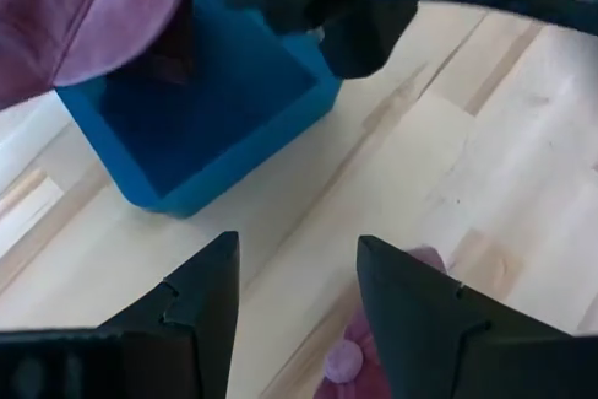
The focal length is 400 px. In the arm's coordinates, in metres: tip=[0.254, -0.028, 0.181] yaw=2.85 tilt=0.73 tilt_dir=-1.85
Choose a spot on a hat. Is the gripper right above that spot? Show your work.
Hat: pixel (63, 16)
Going straight down, the gripper lands at: (285, 305)
Gap right in the picture ≈ -0.127 m
Gap up in the picture ≈ 0.148 m
Picture right, in the arm's axes = (cos(yaw), sin(yaw)) = (cos(2.85), sin(2.85)) = (-0.958, 0.287)
Picture up, in the arm's axes = (-sin(yaw), cos(yaw)) = (-0.287, -0.958)
Move = gap right × picture right + gap up × picture up = -0.127 × (-0.958, 0.287) + 0.148 × (-0.287, -0.958) = (0.079, -0.178) m
Target = tip + move = (0.254, -0.028) + (0.079, -0.178) = (0.333, -0.206) m
Length of the move = √(0.079² + (-0.178)²) = 0.195 m
Lined up (within 0.02 m)? 0.195 ≥ 0.02, so no
